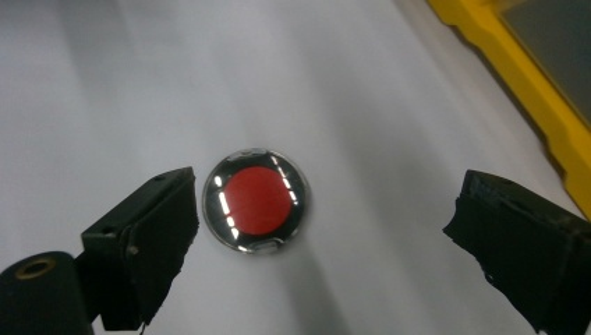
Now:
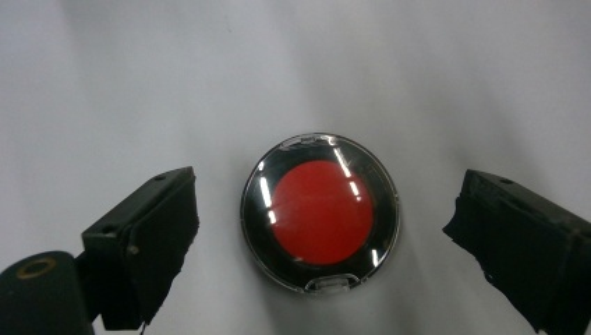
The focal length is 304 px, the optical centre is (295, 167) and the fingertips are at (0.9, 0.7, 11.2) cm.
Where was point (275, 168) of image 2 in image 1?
[224, 174]
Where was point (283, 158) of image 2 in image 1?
[230, 166]
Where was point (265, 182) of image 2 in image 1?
[218, 183]
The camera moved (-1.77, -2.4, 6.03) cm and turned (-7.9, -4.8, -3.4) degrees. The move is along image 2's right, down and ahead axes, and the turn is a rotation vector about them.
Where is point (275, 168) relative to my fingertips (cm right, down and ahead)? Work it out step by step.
In image 1: (224, 174)
Lens distortion: small
Without the rotation = (224, 174) rotated by (7.9, 4.8, 3.4) degrees = (251, 129)
Disparity in y = 129 - 168 = -39 px
Pixels from centre = 129 - 167 = -38 px
Depth = (focal length * move down - pixels from centre * move ahead) / disparity = (304 * (-2.4) - (-38) * 6.03) / (-39) = (-729.6 - (-229.14)) / (-39) = -500.46 / (-39) = 12.8 cm
Right of the camera = (x - centre x) * depth / focal length = (275 - 295) * 12.8 / 304 = -0.8 cm
Down from the camera = (y - centre y) * depth / focal length = (168 - 167) * 12.8 / 304 = 0.0 cm
Offset = (right, down, depth) - fingertips = (-0.8, 0.0, 12.8) - (0.9, 0.7, 11.2) = (-1.7, -0.7, 1.6) cm
Would closing now pinch that exact spot? no
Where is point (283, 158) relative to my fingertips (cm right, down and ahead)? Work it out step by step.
In image 1: (230, 166)
Lens distortion: small
Without the rotation = (230, 166) rotated by (7.9, 4.8, 3.4) degrees = (257, 121)
Disparity in y = 121 - 158 = -37 px
Pixels from centre = 121 - 167 = -46 px
Depth = (focal length * move down - pixels from centre * move ahead) / disparity = (304 * (-2.4) - (-46) * 6.03) / (-37) = (-729.6 - (-277.38)) / (-37) = -452.22 / (-37) = 12.2 cm
Right of the camera = (x - centre x) * depth / focal length = (283 - 295) * 12.2 / 304 = -0.5 cm
Down from the camera = (y - centre y) * depth / focal length = (158 - 167) * 12.2 / 304 = -0.4 cm
Offset = (right, down, depth) - fingertips = (-0.5, -0.4, 12.2) - (0.9, 0.7, 11.2) = (-1.4, -1.1, 1.0) cm
Would closing now pinch that exact spot? maybe
